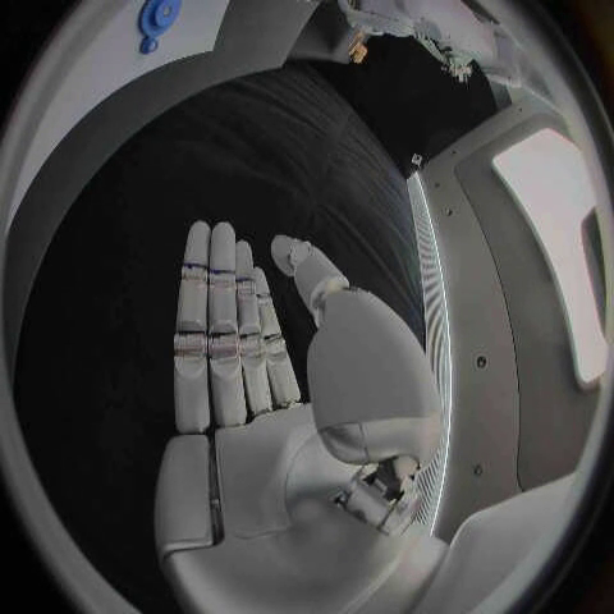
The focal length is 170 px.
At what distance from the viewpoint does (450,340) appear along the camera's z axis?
5.060ft

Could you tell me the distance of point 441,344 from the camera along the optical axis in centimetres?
158.2

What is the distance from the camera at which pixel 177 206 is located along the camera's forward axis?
431 mm

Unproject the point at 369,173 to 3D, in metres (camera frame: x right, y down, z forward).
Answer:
(0.589, -0.927, 1.272)

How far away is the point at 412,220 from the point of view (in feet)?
6.32

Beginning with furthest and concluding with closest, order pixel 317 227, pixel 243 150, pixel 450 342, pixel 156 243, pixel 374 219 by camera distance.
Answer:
pixel 450 342 > pixel 374 219 > pixel 317 227 > pixel 243 150 > pixel 156 243

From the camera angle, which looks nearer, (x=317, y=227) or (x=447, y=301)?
(x=317, y=227)

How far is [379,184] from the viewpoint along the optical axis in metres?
1.37

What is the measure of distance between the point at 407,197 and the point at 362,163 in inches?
49.91

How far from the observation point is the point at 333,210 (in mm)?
883

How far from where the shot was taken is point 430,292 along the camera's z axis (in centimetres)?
168.2

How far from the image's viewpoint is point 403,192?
191.6 cm

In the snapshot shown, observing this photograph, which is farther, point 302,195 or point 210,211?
point 302,195

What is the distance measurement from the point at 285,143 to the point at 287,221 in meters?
0.39

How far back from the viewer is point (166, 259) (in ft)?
1.32

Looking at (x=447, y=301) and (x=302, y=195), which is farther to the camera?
(x=447, y=301)

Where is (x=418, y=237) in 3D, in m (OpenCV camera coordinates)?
(1.510, -0.711, 1.857)

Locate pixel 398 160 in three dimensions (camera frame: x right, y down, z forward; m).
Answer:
(1.554, -1.869, 2.138)

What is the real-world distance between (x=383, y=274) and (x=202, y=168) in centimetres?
115.5

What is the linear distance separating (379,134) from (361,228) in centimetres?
183.3

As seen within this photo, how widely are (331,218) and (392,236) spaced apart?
805 millimetres

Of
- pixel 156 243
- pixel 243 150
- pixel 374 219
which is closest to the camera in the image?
pixel 156 243

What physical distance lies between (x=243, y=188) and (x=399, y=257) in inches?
53.74
